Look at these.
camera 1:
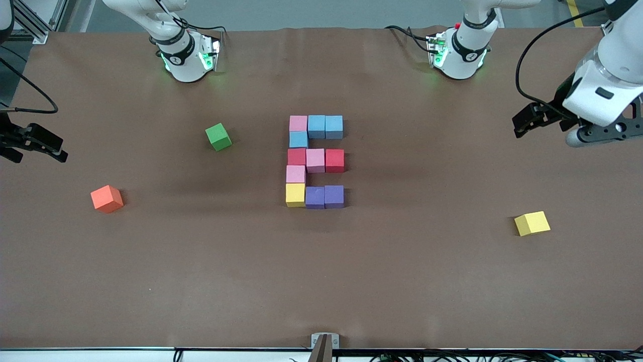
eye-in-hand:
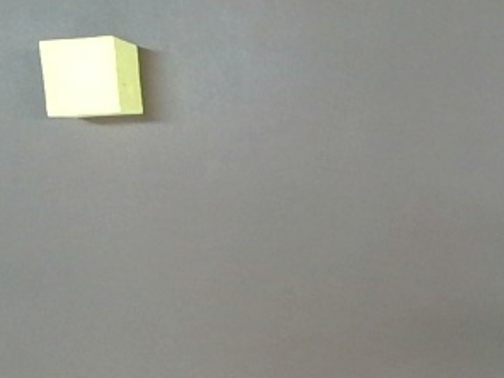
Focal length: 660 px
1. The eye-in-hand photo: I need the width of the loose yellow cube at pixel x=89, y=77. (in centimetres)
8.0
